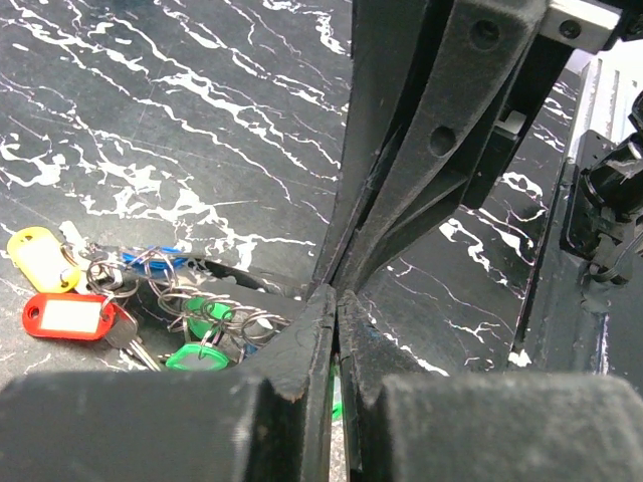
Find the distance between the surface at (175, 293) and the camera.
about 197 mm

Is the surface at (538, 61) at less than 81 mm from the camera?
no

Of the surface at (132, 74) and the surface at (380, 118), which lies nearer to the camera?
the surface at (380, 118)

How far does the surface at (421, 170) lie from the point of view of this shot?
about 140 mm

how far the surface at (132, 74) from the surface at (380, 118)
about 268 mm

